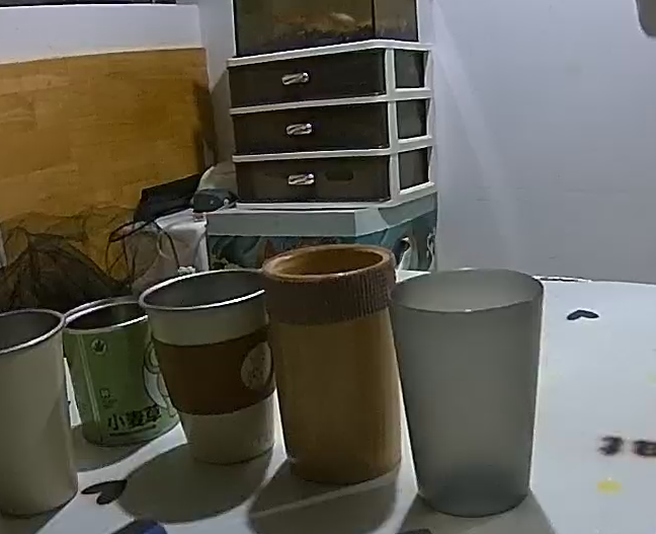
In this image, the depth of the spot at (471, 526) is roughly 349mm.
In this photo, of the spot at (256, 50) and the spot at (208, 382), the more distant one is the spot at (256, 50).
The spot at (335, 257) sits 426mm from the camera.
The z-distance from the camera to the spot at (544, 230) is 1358mm.
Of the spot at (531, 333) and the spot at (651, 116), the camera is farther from the spot at (651, 116).
